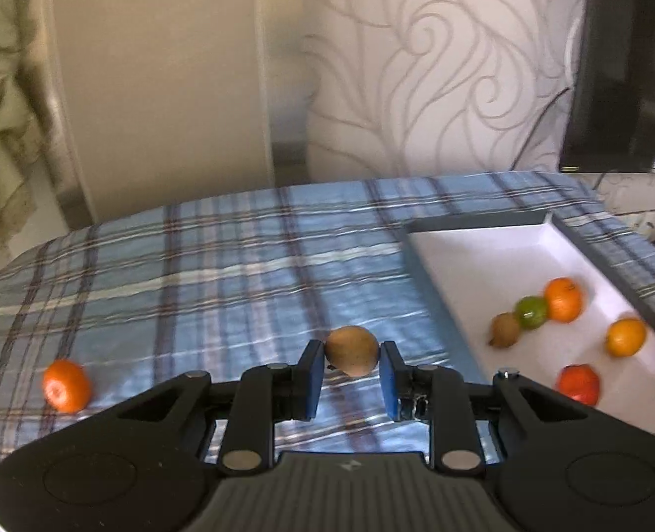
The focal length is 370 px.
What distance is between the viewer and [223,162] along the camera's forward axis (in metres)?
0.48

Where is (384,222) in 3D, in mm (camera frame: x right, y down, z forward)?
(61, -47, 397)

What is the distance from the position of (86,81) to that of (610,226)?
0.71 meters

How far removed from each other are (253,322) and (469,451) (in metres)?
0.24

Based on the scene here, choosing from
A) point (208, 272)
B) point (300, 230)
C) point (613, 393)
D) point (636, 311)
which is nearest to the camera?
point (613, 393)

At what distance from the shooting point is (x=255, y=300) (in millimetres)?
307

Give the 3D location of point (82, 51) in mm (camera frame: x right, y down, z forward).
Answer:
(-322, -273, 339)

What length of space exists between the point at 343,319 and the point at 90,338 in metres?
0.22

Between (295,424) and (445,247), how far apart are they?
0.691 feet

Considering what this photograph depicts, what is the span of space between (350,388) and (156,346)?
15.6 centimetres

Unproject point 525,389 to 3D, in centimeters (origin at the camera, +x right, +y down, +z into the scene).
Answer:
(4.9, 3.1, 8.0)

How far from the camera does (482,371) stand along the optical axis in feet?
0.61

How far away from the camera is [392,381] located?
10.5 cm

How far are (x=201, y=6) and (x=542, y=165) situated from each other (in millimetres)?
663

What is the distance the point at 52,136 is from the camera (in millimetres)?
384

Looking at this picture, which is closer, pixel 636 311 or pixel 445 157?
pixel 636 311

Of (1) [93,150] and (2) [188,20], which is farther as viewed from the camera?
(1) [93,150]

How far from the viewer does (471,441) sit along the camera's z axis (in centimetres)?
6.3

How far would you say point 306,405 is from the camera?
100mm

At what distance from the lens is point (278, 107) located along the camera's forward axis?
1.457 ft

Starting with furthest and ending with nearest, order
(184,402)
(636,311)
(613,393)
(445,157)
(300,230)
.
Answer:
(445,157), (300,230), (636,311), (613,393), (184,402)

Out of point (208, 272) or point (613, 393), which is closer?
point (613, 393)

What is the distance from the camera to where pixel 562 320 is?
25.2 centimetres
